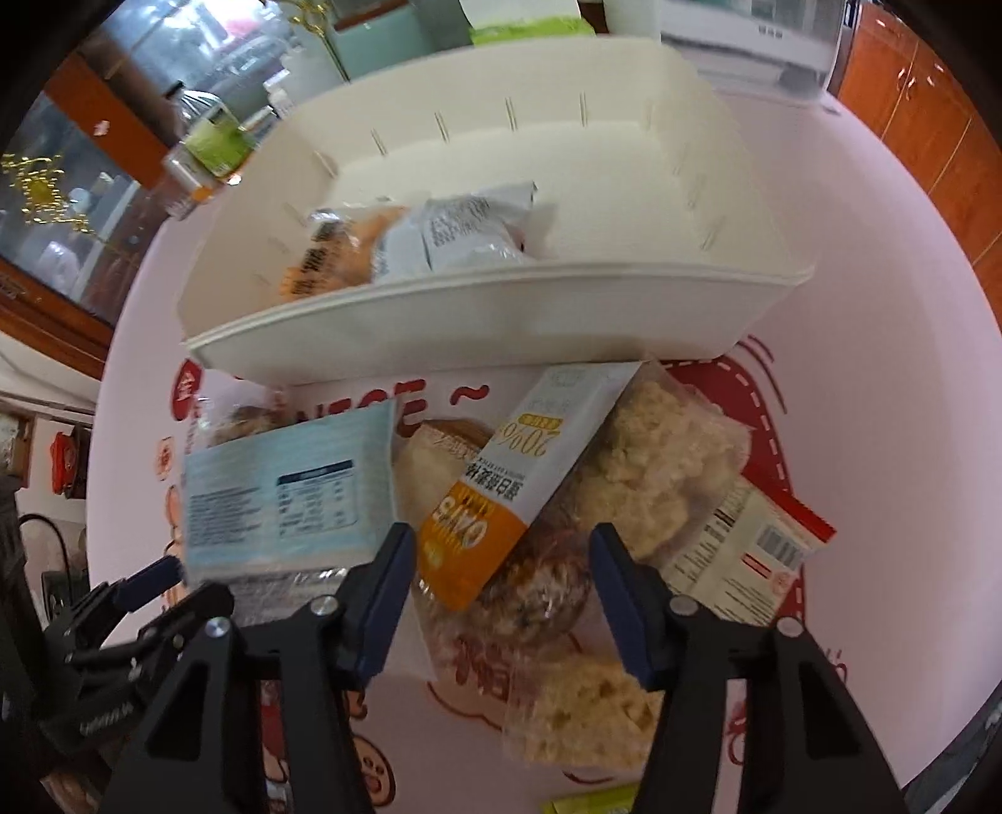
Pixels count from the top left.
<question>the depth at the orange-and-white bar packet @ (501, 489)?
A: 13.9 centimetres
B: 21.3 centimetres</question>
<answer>A</answer>
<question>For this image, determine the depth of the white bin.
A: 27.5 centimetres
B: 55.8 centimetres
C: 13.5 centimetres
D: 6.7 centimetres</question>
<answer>C</answer>
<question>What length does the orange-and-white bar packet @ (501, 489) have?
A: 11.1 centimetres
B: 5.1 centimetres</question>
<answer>A</answer>
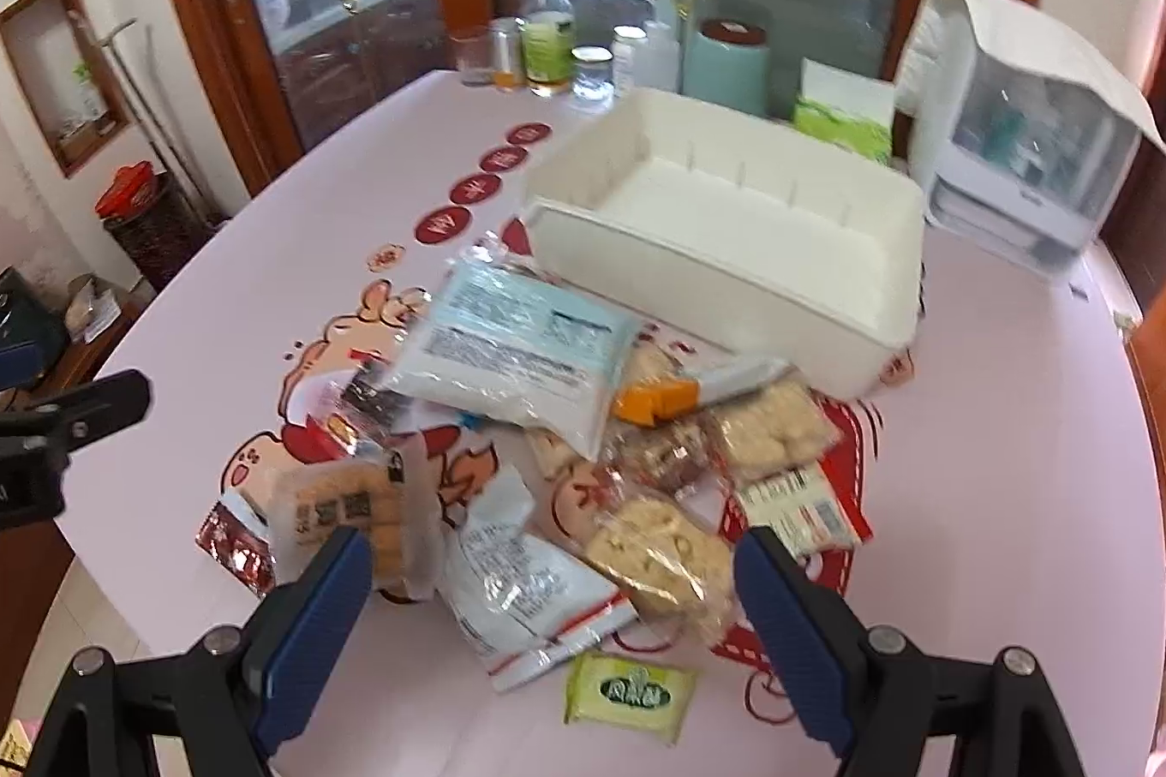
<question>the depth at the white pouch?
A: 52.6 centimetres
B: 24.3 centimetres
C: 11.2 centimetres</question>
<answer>B</answer>
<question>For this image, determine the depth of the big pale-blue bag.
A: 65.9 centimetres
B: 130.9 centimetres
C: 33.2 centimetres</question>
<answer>C</answer>
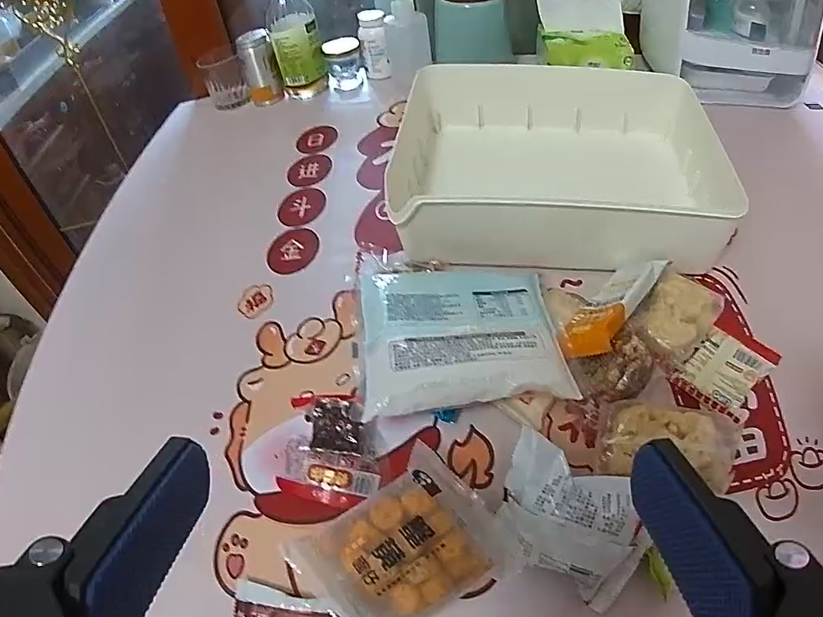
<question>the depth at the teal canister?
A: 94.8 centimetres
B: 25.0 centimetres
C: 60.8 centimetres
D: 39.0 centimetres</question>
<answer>C</answer>
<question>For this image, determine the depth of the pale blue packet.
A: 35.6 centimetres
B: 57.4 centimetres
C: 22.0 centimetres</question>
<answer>A</answer>
